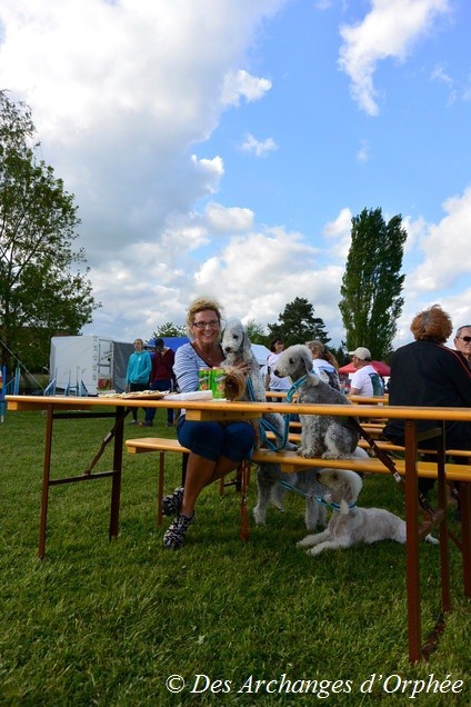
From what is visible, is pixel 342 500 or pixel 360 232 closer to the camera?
pixel 342 500

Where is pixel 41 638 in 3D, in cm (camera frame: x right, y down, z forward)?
(-77, 114, 204)

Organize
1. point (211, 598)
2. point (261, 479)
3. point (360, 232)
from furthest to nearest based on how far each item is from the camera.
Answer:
1. point (360, 232)
2. point (261, 479)
3. point (211, 598)

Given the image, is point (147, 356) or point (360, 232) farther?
point (360, 232)

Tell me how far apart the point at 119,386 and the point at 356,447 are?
17.0 metres

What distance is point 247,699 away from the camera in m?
1.71

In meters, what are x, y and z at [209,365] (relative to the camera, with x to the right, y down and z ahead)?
(-0.18, 0.08, 3.50)

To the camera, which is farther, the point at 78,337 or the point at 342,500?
the point at 78,337

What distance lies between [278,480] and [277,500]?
0.89ft

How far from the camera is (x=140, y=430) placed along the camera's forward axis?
9.49m

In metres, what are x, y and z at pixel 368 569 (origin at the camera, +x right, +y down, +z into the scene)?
(0.74, 1.20, 2.82)

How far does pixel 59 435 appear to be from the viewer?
8867 mm

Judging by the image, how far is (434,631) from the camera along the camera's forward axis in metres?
2.14

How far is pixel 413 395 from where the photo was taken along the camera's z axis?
3.42m

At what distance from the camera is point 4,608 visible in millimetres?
2268

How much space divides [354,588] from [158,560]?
43.0 inches

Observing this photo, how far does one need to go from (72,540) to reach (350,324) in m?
33.8

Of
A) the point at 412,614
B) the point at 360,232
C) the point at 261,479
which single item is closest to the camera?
the point at 412,614

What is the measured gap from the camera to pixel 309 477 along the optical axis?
11.7 feet

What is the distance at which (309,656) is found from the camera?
1.95 meters

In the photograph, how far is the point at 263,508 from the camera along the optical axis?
12.2 ft

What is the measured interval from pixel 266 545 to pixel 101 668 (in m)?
1.53

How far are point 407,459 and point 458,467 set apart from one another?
3.14 ft
